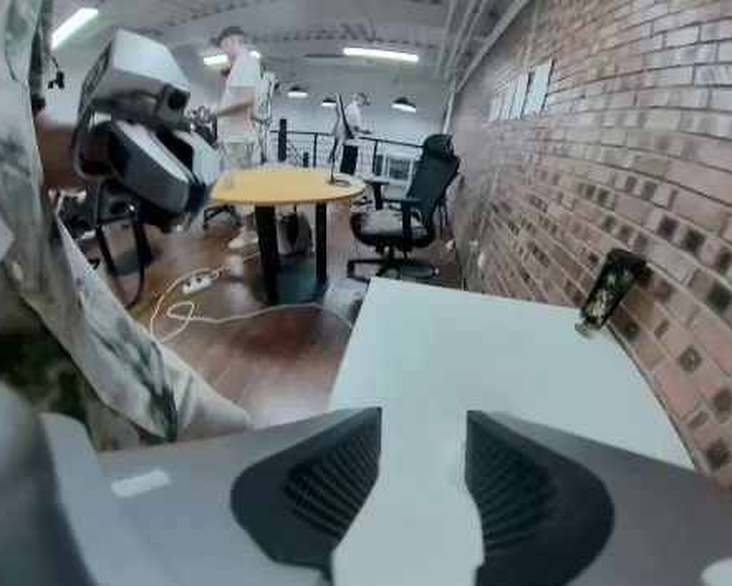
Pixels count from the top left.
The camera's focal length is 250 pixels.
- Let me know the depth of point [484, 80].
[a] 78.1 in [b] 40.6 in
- a
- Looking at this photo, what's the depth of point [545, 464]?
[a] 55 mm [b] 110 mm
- a
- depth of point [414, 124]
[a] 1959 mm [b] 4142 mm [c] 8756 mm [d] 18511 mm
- b
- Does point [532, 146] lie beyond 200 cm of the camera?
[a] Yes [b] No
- b
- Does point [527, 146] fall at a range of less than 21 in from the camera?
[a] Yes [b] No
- b
